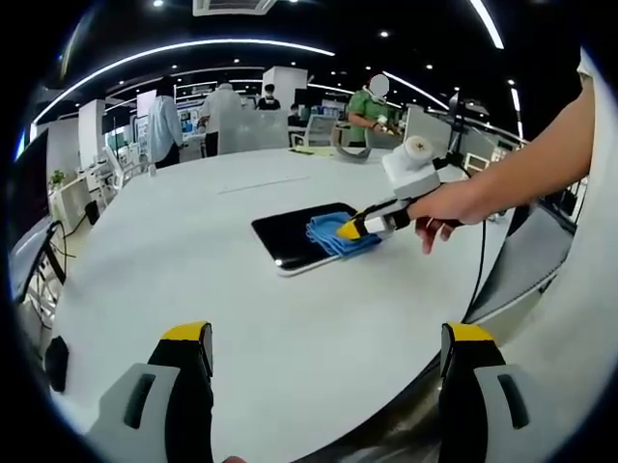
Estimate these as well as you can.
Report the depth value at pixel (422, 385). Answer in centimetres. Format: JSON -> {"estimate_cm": 15.4}
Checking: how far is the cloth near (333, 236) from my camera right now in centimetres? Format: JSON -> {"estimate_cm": 34.5}
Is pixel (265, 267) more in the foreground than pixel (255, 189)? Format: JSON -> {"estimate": true}
